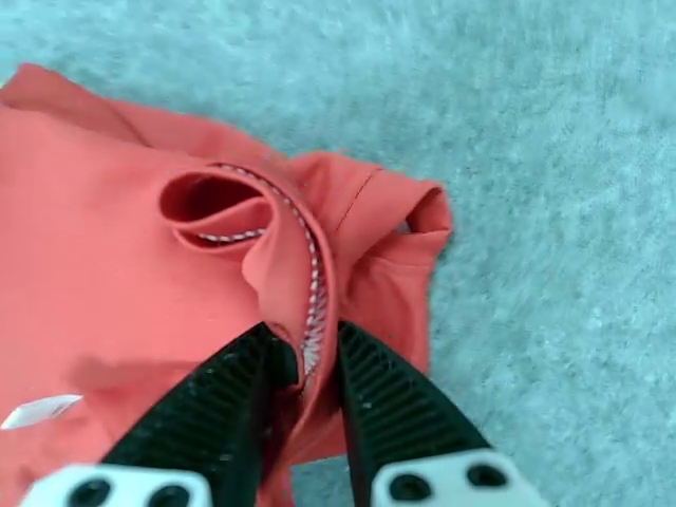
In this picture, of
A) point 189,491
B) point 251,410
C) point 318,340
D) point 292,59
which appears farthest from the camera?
point 292,59

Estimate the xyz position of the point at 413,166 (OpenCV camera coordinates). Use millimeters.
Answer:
(37, -34, 203)

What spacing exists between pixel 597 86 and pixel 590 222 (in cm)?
6.1

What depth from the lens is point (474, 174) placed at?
20.7 centimetres

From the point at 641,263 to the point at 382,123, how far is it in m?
0.135

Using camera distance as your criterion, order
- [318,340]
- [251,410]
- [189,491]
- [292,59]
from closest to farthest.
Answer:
[189,491] → [251,410] → [318,340] → [292,59]

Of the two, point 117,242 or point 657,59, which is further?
point 657,59

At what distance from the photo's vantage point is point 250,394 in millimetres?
100

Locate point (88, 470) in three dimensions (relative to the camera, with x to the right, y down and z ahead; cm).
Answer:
(-3.7, 3.4, 7.5)

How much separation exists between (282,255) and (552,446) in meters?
0.165

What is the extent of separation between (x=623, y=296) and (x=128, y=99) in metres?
0.227

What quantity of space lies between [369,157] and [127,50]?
4.06 inches

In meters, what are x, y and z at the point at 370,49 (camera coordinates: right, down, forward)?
(0.018, -0.083, 0.201)

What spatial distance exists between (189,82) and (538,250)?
0.531 ft

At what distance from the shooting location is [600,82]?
0.709 feet

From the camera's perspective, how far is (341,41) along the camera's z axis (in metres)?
0.199

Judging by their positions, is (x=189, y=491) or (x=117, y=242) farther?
(x=117, y=242)

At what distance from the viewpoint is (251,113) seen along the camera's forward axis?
193 mm

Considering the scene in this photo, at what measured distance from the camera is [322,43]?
7.78 inches

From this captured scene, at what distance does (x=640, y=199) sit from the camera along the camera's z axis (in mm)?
219

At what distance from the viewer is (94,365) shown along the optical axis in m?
0.159

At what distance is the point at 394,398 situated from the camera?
9.7 cm

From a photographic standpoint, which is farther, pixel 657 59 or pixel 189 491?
pixel 657 59
